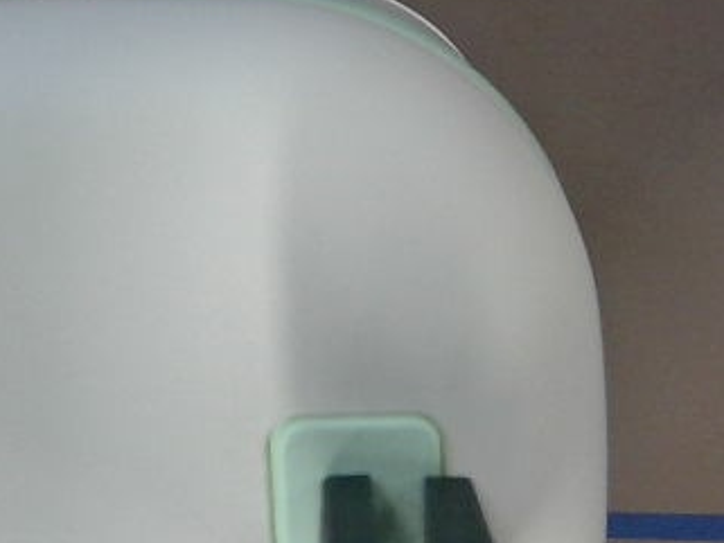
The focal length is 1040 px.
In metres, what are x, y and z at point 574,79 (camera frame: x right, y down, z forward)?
(0.066, -0.060, 0.324)

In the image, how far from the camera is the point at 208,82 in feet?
0.524

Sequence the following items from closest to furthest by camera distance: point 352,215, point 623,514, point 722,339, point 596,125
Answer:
point 352,215 < point 596,125 < point 722,339 < point 623,514

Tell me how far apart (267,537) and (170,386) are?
0.029m

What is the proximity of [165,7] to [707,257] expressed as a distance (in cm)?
22.6

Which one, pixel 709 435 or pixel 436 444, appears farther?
pixel 709 435

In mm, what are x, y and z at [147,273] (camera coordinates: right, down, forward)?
(-34, 0, 165)

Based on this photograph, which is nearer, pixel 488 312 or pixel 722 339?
pixel 488 312

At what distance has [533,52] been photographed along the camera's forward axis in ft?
1.055

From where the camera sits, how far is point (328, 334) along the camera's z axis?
163mm

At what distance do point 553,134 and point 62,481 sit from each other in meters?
0.205

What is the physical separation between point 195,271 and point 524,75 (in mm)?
188

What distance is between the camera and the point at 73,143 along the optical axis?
0.532 ft

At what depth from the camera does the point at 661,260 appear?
1.123ft

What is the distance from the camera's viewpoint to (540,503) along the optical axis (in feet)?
0.572

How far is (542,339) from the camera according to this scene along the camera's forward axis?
0.170 m

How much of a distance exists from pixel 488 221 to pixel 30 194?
73 millimetres

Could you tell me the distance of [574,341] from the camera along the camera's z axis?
6.84 inches

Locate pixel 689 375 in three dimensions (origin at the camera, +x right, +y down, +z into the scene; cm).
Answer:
(10.8, 3.4, 35.5)

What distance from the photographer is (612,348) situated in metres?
0.353

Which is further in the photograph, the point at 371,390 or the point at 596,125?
the point at 596,125

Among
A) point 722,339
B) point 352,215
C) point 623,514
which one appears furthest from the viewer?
point 623,514

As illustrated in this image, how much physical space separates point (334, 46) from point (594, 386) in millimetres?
72
